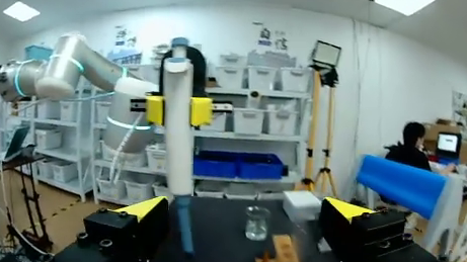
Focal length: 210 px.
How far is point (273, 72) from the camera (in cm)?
201.8
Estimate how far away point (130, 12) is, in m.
2.462
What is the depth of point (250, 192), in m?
2.215
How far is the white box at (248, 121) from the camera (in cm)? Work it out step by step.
Actual span ~ 25.4 cm
Endpoints: (234, 121), (262, 121)
Apparent span = 262 - 234 = 28 px
Distance from the camera = focal length * actual span / apparent span = 210 * 25.4 / 28 = 190.5 cm
